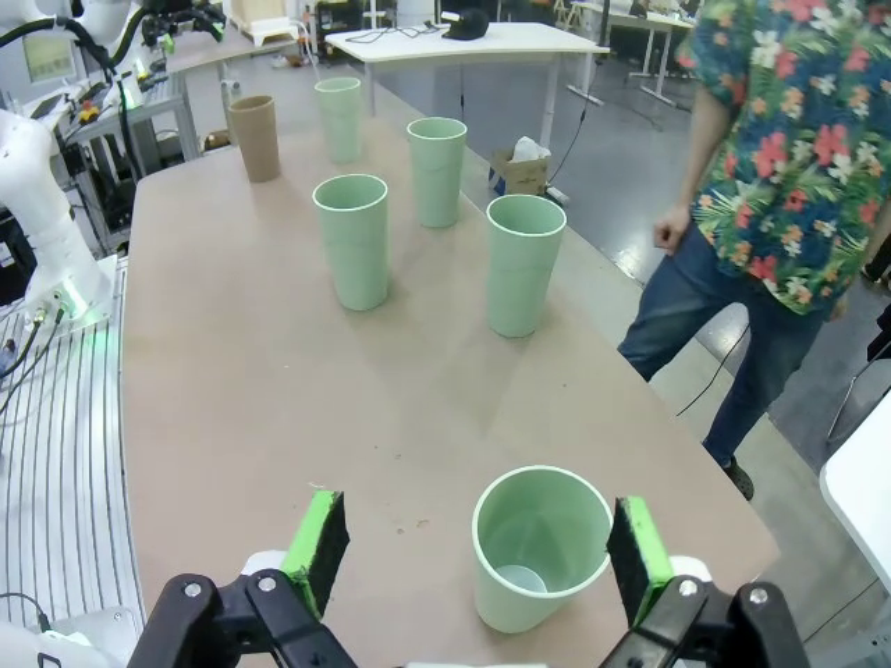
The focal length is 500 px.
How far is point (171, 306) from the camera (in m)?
0.662
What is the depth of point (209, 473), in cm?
48.1
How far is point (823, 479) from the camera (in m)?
0.480
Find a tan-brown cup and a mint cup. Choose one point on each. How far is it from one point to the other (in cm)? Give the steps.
Tan-brown cup: at (252, 112), depth ≈ 79.2 cm
Mint cup: at (351, 265), depth ≈ 59.3 cm
Difference across the image ≈ 41.0 cm
Depth difference = 79.2 - 59.3 = 19.9 cm
Distance = √(difference across the image² + depth difference²) = √(41.0² + 19.9²) = 45.6 cm
